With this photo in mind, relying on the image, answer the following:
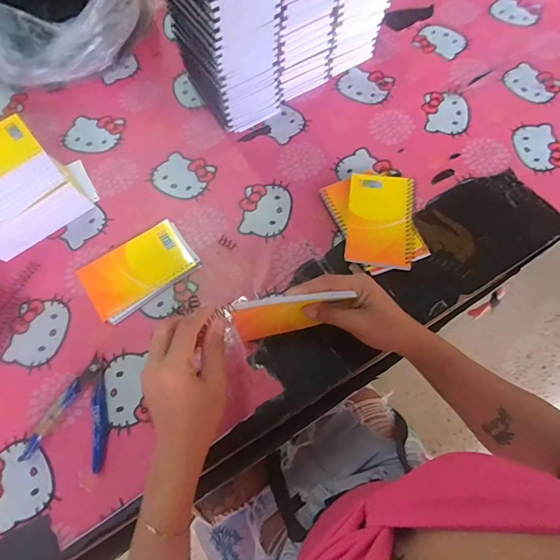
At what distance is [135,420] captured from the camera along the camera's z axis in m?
0.426

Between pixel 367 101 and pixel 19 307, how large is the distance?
563 mm

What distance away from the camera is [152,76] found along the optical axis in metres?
0.623

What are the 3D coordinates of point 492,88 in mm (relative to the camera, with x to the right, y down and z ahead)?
(334, -302, 607)

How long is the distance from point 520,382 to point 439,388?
46.74 inches

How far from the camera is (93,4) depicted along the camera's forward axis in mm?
493

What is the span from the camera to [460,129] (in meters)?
0.573

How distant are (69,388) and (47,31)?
45.9 centimetres

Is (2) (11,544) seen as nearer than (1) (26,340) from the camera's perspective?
Yes

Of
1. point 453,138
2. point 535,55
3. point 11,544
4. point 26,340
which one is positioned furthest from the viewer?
point 535,55

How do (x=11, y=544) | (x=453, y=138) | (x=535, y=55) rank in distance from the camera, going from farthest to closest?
(x=535, y=55) > (x=453, y=138) > (x=11, y=544)

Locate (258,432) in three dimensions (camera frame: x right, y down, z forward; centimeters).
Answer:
(-2.4, 17.2, 43.4)

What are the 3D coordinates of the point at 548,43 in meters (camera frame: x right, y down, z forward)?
(0.445, -0.393, 0.640)

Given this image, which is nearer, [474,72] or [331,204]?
[331,204]

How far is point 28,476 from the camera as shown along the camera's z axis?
1.332 ft

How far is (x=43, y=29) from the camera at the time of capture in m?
0.505

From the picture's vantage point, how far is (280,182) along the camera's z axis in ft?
1.778

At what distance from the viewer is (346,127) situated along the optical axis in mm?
580

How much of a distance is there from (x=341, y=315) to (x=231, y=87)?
12.93 inches

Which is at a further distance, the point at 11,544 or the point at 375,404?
the point at 375,404

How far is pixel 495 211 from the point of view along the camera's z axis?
0.524m

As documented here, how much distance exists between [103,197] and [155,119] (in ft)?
0.501

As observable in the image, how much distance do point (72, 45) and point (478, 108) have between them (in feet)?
1.949
